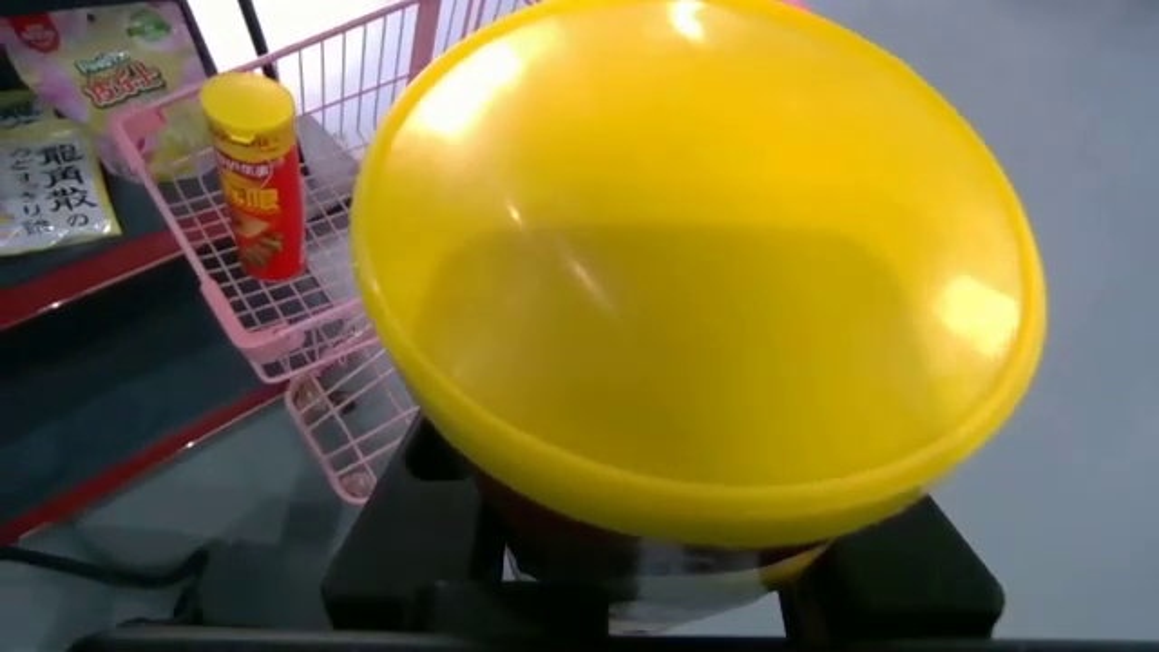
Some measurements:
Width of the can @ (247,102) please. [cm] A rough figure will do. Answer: That'd be about 7 centimetres.
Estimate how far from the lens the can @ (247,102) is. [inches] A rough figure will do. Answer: The can @ (247,102) sits about 19 inches away.
